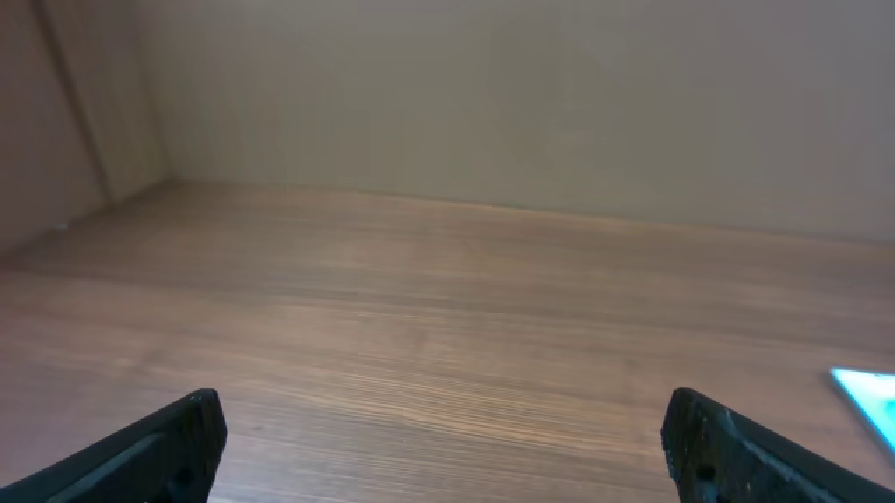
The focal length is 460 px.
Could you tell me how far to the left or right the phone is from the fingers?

Right by 31.8cm

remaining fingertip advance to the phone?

Approximately 19.0cm

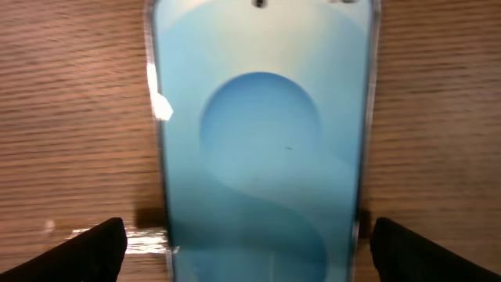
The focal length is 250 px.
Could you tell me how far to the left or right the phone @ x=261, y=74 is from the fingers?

Right by 0.4cm

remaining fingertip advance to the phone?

Approximately 1.1cm

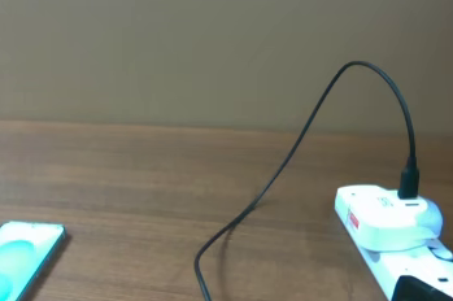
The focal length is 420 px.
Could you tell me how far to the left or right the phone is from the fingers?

Left by 15.8cm

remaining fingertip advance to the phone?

Approximately 22.4cm

